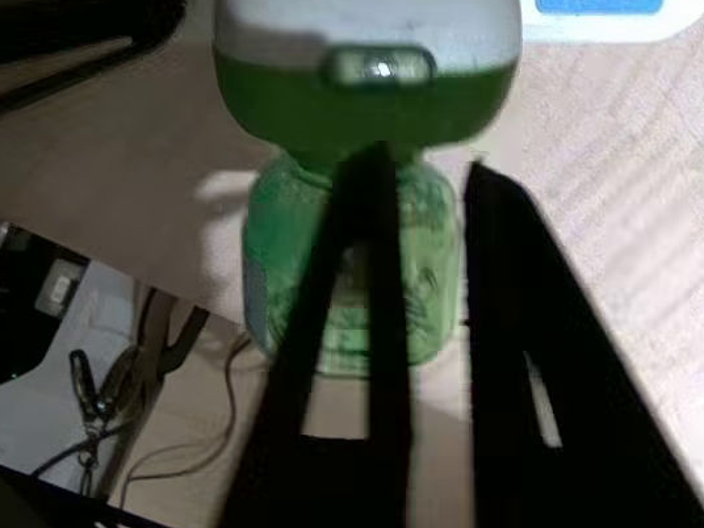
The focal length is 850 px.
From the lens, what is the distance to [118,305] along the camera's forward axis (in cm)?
84.1

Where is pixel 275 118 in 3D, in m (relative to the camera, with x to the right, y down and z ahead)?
(-0.012, -0.023, 0.132)

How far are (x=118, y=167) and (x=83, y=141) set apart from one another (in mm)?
13

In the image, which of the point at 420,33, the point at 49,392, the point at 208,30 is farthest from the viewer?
the point at 49,392

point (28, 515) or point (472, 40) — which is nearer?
point (472, 40)

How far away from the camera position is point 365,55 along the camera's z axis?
12.4 cm

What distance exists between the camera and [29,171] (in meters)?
0.251

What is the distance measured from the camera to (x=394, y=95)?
0.125 metres

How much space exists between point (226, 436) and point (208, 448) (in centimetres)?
3.5

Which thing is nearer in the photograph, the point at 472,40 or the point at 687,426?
the point at 472,40

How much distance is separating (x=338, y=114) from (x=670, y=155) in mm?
185

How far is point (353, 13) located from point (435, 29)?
0.040ft

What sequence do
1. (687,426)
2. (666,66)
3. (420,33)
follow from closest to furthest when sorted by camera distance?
(420,33) → (666,66) → (687,426)

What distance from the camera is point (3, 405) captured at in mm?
900

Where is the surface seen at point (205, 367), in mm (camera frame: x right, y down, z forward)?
(-210, 142, 1216)

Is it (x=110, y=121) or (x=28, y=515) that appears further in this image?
(x=28, y=515)

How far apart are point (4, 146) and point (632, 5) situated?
180 millimetres

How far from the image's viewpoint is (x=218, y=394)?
1.239 m

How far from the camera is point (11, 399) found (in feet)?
2.946

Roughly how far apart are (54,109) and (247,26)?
133 millimetres

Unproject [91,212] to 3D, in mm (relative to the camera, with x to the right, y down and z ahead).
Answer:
(-80, -17, 260)

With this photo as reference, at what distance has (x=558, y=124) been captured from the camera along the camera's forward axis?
267 mm

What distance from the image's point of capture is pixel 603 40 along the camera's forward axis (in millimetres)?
224
